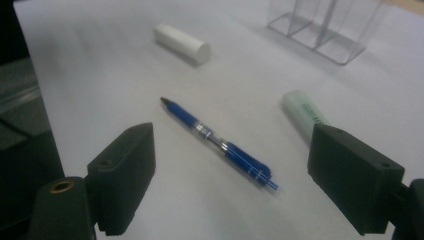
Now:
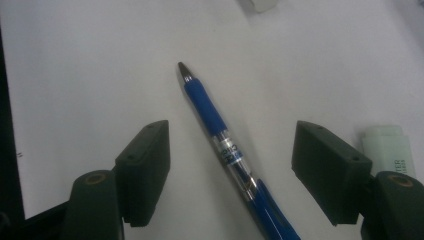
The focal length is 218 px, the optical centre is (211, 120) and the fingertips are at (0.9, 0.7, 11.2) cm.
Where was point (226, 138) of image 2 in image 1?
[198, 125]
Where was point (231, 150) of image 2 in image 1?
[202, 130]
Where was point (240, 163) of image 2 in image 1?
[210, 136]
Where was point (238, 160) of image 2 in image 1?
[208, 134]
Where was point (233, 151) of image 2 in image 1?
[204, 130]
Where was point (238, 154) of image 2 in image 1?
[208, 131]
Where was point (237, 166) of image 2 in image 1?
[209, 139]
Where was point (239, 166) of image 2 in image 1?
[210, 138]
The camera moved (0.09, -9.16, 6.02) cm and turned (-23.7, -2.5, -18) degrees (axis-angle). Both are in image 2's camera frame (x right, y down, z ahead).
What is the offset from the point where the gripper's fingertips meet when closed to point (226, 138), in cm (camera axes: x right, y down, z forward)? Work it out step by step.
In image 1: (198, 125)
Lens distortion: small
With the camera's turn undone = (198, 125) rotated by (23.7, 2.5, 18) degrees = (221, 29)
Parallax in y = 29 - 138 = -109 px
Pixels from centre = 29 - 120 = -91 px
Depth = (focal length * move down - pixels from centre * move ahead) / parallax = (218 * (-9.16) - (-91) * 6.02) / (-109) = (-1996.88 - (-547.82)) / (-109) = -1449.06 / (-109) = 13.3 cm
Right of the camera = (x - centre x) * depth / focal length = (226 - 211) * 13.3 / 218 = 0.9 cm
Down from the camera = (y - centre y) * depth / focal length = (138 - 120) * 13.3 / 218 = 1.1 cm
Offset = (right, down, depth) - fingertips = (0.9, 1.1, 13.3) - (0.9, 0.7, 11.2) = (0.0, 0.4, 2.1) cm
Would the fingertips close on that exact spot? no
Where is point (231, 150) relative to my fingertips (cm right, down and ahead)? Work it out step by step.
In image 1: (202, 130)
Lens distortion: small
With the camera's turn undone = (202, 130) rotated by (23.7, 2.5, 18) degrees = (223, 36)
Parallax in y = 36 - 150 = -114 px
Pixels from centre = 36 - 120 = -84 px
Depth = (focal length * move down - pixels from centre * move ahead) / parallax = (218 * (-9.16) - (-84) * 6.02) / (-114) = (-1996.88 - (-505.68)) / (-114) = -1491.2 / (-114) = 13.1 cm
Right of the camera = (x - centre x) * depth / focal length = (231 - 211) * 13.1 / 218 = 1.2 cm
Down from the camera = (y - centre y) * depth / focal length = (150 - 120) * 13.1 / 218 = 1.8 cm
Offset = (right, down, depth) - fingertips = (1.2, 1.8, 13.1) - (0.9, 0.7, 11.2) = (0.3, 1.1, 1.9) cm
Would the fingertips close on that exact spot? maybe
